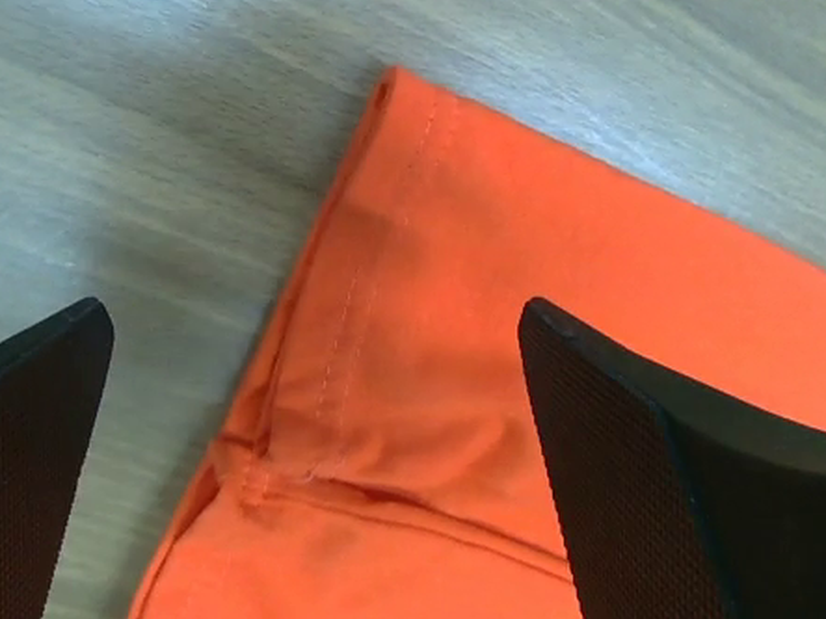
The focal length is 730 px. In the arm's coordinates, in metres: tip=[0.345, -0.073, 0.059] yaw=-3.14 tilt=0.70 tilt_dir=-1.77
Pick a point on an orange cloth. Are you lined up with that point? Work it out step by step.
Orange cloth: at (367, 515)
Spot straight below the gripper: (292, 271)
Error right in the picture ≈ 0.020 m
Error up in the picture ≈ -0.073 m
Picture right, in the arm's axes = (cos(yaw), sin(yaw)) = (cos(-3.14), sin(-3.14)) = (-1.000, -0.002)
Picture up, in the arm's axes = (-sin(yaw), cos(yaw)) = (0.002, -1.000)
Move = error right * picture right + error up * picture up = 0.020 * (-1.000, -0.002) + (-0.073) * (0.002, -1.000) = (-0.020, 0.073) m
New position = tip + move = (0.345, -0.073) + (-0.020, 0.073) = (0.325, 0.000) m
Distance to move = sqrt((-0.020)^2 + 0.073^2) = 0.076 m
Lined up (within 0.02 m)? 0.076 >= 0.02, so no
